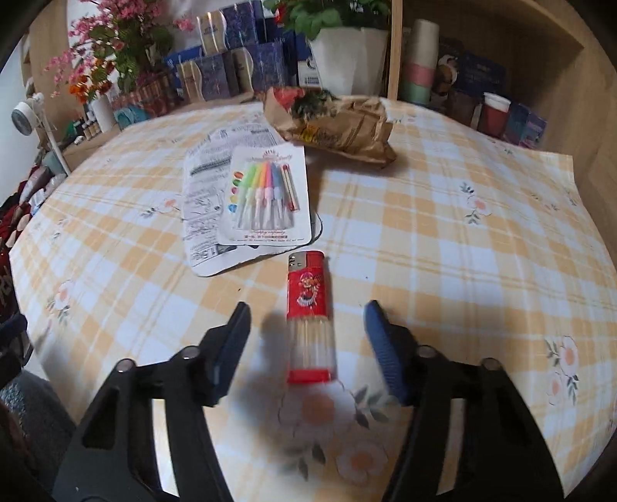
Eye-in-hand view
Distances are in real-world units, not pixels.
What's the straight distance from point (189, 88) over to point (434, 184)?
83.2 centimeters

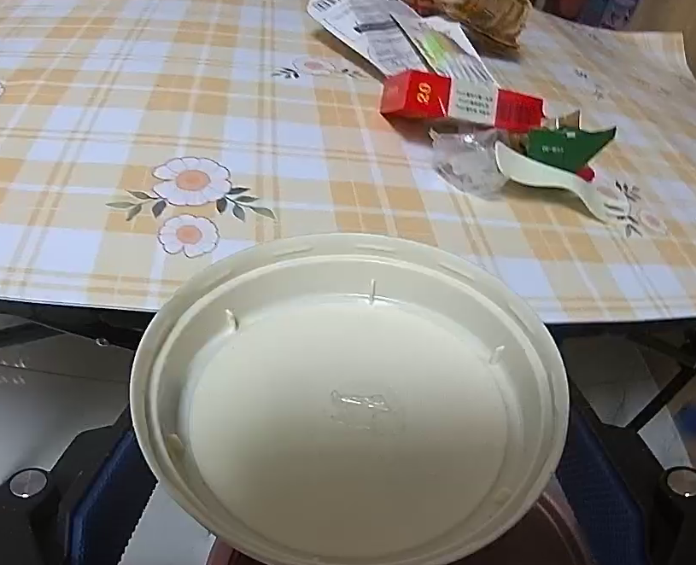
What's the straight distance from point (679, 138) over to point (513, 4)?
22.6 centimeters

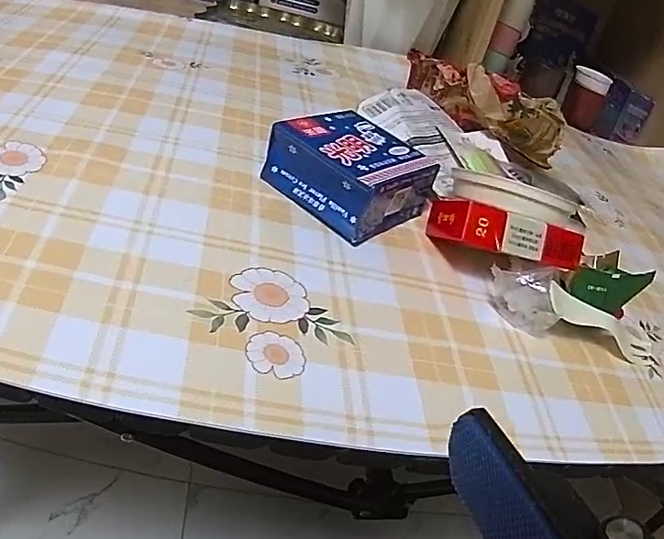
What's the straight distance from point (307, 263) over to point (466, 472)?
20.3 centimeters

